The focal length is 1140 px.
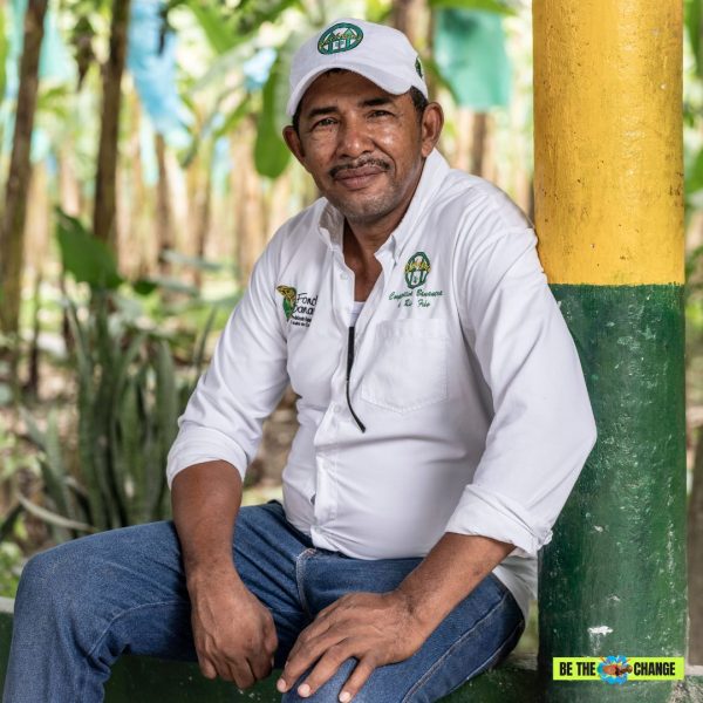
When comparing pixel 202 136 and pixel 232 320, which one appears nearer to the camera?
pixel 232 320

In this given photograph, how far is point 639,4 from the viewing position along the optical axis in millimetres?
2105

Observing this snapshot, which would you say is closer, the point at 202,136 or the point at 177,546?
the point at 177,546

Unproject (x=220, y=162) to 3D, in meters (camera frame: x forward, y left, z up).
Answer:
(13.55, 1.55, 2.25)

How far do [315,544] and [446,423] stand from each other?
1.28 ft

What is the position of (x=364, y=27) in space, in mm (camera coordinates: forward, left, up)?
(2326, -27, 661)

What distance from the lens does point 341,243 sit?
8.08 feet

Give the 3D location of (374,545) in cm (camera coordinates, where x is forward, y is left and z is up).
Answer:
(228, -5, -39)

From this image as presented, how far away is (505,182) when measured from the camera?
57.7 ft

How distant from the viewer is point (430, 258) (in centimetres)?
224

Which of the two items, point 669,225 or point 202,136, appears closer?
point 669,225

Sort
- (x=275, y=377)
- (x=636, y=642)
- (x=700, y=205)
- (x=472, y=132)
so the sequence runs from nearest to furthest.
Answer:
(x=636, y=642) < (x=275, y=377) < (x=700, y=205) < (x=472, y=132)

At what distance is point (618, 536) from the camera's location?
2141mm

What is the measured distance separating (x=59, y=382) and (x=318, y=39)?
257 inches

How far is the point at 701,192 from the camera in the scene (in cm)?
469

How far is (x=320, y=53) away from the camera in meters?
2.30

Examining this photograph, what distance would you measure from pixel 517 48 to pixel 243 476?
10.8m

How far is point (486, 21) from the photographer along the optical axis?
6.04m

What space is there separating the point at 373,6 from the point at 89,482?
10.9ft

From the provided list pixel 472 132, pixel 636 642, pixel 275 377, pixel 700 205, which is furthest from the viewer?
pixel 472 132

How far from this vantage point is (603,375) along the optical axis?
2145 millimetres

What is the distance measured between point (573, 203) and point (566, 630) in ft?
2.68

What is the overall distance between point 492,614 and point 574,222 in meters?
0.76
